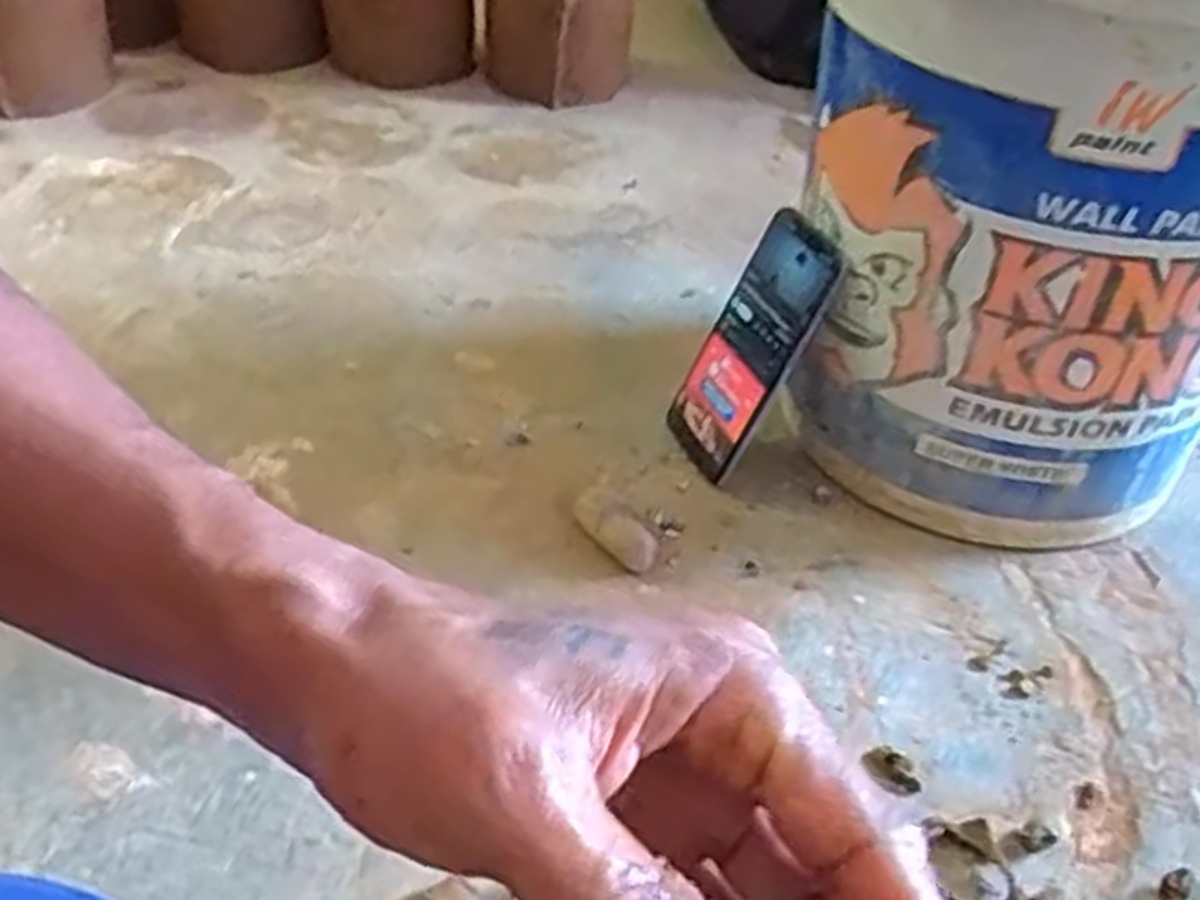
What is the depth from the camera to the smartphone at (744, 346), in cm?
68.8
